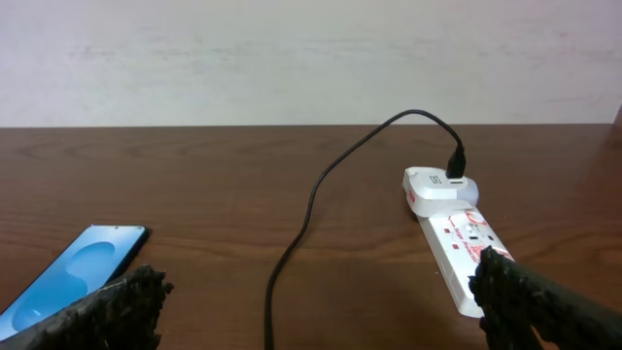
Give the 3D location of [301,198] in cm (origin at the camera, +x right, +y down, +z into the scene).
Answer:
(-0.8, 3.2, 40.9)

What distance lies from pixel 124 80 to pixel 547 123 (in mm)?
800

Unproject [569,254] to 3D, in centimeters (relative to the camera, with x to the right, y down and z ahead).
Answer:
(26.5, 8.2, 31.7)

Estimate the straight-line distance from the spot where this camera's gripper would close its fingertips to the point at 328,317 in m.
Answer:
0.19

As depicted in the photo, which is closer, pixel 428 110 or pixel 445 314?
pixel 445 314

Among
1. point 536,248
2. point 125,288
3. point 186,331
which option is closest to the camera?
point 125,288

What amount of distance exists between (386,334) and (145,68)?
0.57 meters

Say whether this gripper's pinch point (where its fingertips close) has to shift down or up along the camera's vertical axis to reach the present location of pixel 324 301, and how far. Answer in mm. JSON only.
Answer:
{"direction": "down", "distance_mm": 78}

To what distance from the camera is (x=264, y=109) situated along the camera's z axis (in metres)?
0.60

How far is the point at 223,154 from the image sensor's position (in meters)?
0.52

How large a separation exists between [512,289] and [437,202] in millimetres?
260

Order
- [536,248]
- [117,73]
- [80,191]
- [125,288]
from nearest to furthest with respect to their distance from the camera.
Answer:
[125,288] → [536,248] → [80,191] → [117,73]

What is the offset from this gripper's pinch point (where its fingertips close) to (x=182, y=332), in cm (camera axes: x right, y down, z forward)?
(-10.2, 9.4, 16.0)

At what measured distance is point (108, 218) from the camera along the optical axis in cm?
38.3

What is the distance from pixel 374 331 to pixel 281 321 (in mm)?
77

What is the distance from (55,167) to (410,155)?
562 mm

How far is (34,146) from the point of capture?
0.56 meters

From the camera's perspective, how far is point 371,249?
1.082ft

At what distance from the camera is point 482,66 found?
0.55 m

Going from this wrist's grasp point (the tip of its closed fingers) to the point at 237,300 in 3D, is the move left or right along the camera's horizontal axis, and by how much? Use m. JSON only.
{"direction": "left", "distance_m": 0.062}

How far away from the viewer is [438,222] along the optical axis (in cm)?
32.7

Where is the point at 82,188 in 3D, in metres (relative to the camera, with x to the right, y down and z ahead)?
(-0.319, 0.020, 0.441)

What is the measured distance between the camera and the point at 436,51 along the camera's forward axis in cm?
53.3

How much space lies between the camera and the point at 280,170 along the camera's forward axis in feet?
1.54

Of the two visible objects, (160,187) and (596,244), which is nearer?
(596,244)

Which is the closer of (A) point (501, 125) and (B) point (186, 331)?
(B) point (186, 331)

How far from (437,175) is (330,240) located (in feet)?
0.45
